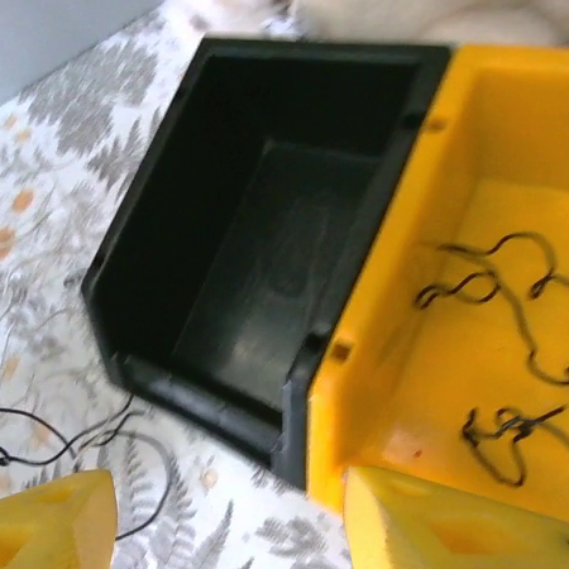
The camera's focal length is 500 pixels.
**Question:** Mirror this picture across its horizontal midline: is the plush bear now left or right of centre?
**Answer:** Right.

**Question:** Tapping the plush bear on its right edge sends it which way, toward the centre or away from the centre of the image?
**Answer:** Toward the centre.

